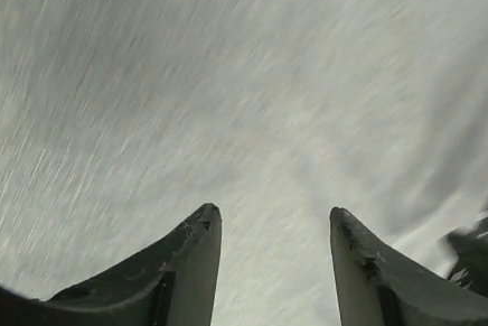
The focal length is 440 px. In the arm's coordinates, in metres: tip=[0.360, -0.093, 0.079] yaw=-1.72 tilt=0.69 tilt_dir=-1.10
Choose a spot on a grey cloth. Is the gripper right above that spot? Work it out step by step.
Grey cloth: pixel (280, 54)
Spot straight below the gripper: (199, 145)
Gap right in the picture ≈ 0.041 m
Gap up in the picture ≈ 0.037 m
Picture right, in the arm's axes = (cos(yaw), sin(yaw)) = (cos(-1.72), sin(-1.72)) = (-0.149, -0.989)
Picture up, in the arm's axes = (-sin(yaw), cos(yaw)) = (0.989, -0.149)
Move = gap right · picture right + gap up · picture up = 0.041 · (-0.149, -0.989) + 0.037 · (0.989, -0.149) = (0.030, -0.046) m
Goal = tip + move = (0.360, -0.093) + (0.030, -0.046) = (0.390, -0.139) m
Length of the move = √(0.030² + (-0.046)²) = 0.055 m
Lined up (within 0.02 m)? 0.055 ≥ 0.02, so no
